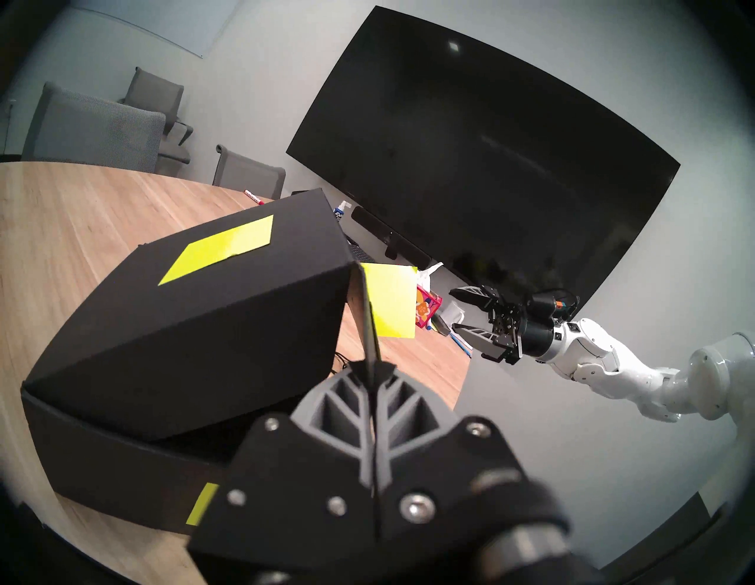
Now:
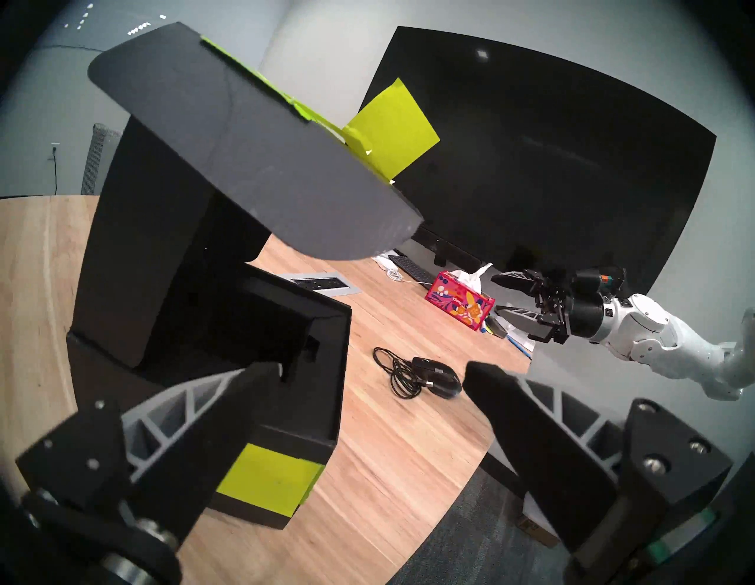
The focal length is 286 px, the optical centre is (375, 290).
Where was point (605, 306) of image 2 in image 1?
[555, 329]
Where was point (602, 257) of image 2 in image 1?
[542, 262]
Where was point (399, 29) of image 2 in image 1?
[376, 8]
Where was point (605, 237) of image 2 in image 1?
[550, 247]
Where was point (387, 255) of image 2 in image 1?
hidden
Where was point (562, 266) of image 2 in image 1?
[507, 270]
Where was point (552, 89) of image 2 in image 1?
[521, 96]
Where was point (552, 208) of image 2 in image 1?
[504, 214]
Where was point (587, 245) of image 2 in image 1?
[533, 253]
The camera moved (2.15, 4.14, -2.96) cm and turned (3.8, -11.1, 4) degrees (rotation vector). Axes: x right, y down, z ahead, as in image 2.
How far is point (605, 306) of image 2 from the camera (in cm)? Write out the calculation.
In image 1: (555, 329)
Lens distortion: too large to triangulate
Depth by eye ≈ 40.2 cm
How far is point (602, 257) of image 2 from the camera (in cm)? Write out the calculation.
In image 1: (542, 262)
Lens distortion: too large to triangulate
Depth by eye ≈ 102.1 cm
